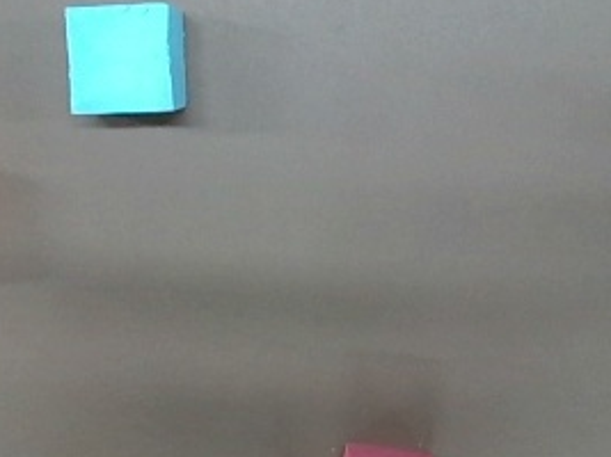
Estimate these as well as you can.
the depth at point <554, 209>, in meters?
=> I'd say 0.575 m.
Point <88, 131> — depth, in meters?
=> Around 0.565 m.
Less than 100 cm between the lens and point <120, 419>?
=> Yep
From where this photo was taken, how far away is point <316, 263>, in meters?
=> Looks like 0.580 m.
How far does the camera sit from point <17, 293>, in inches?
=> Approximately 22.9 in.
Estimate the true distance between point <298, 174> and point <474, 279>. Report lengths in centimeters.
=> My estimate is 13.3 cm.
